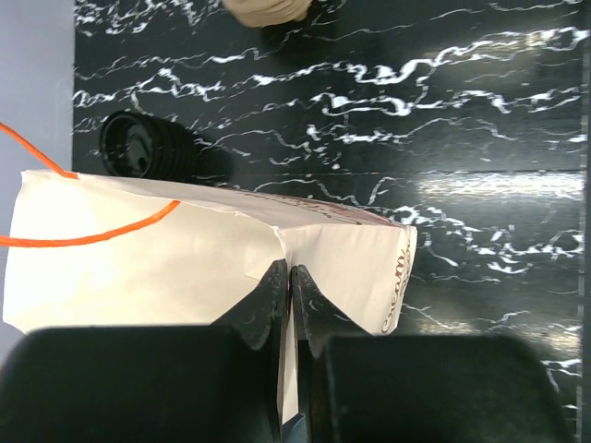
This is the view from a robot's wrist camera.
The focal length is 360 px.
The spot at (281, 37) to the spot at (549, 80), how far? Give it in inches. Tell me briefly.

About 12.4in, straight-line.

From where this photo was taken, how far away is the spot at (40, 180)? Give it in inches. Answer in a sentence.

The depth is 9.1in.

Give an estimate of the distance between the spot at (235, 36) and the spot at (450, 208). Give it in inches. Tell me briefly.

Estimated: 14.3in.

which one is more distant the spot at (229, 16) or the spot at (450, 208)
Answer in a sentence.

My answer is the spot at (229, 16).

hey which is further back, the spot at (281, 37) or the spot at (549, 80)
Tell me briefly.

the spot at (281, 37)

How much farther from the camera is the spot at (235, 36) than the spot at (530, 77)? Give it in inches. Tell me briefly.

Close to 4.5in.

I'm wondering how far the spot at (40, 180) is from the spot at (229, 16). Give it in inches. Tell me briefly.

Estimated: 14.9in.

